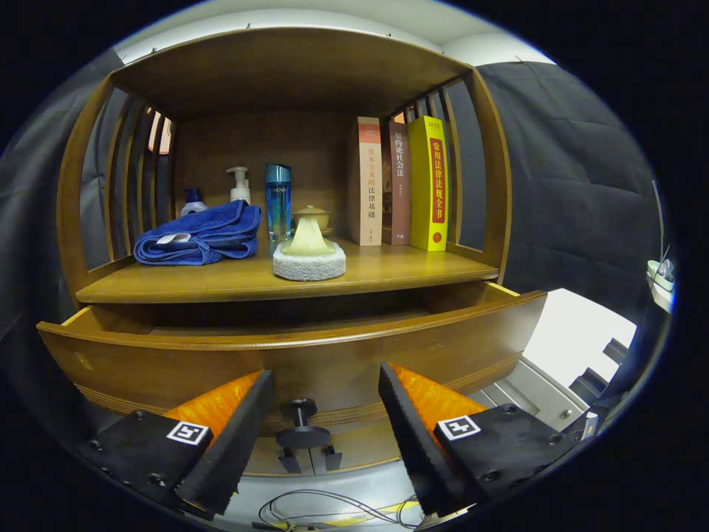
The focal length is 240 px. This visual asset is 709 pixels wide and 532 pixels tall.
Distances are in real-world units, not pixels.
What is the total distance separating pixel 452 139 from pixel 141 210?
0.567 meters

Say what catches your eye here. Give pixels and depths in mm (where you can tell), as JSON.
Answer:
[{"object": "knob", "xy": [302, 425]}, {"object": "drawer", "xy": [291, 358], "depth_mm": 124}]

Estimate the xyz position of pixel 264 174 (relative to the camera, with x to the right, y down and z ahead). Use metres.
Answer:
(-0.201, -0.248, 0.495)

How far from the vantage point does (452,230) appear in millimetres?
389

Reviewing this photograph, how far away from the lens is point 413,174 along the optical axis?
1.351 ft

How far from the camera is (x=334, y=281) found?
0.230 m

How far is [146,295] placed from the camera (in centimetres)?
17.3

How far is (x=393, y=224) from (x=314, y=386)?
1.203ft

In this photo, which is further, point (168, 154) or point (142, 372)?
point (168, 154)

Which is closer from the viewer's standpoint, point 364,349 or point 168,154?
point 364,349

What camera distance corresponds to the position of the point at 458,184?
1.176ft

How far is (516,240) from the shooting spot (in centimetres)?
106.6

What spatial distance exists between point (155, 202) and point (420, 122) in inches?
21.30

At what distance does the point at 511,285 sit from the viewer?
1.154 m

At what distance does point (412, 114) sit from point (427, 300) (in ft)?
1.544

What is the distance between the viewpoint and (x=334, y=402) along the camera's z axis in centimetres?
14.0

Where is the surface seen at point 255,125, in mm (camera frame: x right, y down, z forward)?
(-222, -397, 453)
